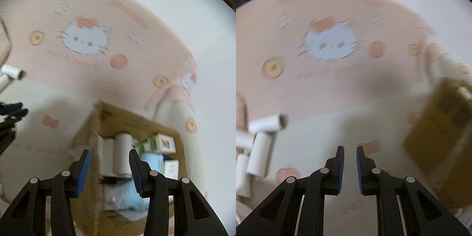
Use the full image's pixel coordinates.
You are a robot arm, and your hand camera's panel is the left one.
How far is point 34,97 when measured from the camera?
32.4 cm

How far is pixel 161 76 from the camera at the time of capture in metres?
0.393

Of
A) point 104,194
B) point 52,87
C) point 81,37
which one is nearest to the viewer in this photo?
point 104,194

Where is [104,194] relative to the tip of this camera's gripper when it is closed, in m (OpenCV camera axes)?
(-0.018, 0.145, 0.098)

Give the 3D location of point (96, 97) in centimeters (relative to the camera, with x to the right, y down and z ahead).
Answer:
(-8.9, -8.7, 46.0)

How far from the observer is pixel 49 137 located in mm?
308

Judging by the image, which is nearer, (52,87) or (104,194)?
(104,194)

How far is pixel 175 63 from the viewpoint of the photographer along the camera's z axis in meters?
0.349

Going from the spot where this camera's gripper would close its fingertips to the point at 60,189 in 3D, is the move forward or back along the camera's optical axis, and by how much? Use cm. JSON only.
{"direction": "back", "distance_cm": 7.4}

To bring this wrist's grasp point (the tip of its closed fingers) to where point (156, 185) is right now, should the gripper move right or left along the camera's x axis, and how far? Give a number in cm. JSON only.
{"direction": "right", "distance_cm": 4.0}

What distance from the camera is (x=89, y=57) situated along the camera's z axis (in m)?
0.375

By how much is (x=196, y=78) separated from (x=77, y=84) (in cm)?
49.9

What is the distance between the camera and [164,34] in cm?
30.3

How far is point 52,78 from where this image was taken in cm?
37.6

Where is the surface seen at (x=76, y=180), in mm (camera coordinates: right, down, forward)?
(-29, 45, 67)

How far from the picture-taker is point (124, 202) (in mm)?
219

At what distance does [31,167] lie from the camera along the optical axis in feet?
0.748

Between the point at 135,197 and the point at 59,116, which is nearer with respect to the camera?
the point at 135,197

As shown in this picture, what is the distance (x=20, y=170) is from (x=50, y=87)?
1.097 ft

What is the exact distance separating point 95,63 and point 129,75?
5.74 inches

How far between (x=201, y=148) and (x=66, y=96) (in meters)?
0.615

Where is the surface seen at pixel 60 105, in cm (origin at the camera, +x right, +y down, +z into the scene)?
(-21.9, -5.1, 38.1)

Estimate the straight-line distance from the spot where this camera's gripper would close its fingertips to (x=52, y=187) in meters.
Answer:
0.080

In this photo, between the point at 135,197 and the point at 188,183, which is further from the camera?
the point at 135,197

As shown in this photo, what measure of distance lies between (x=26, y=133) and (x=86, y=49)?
359 millimetres

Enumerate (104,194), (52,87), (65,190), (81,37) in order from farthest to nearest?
(52,87)
(81,37)
(104,194)
(65,190)

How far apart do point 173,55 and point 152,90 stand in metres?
0.172
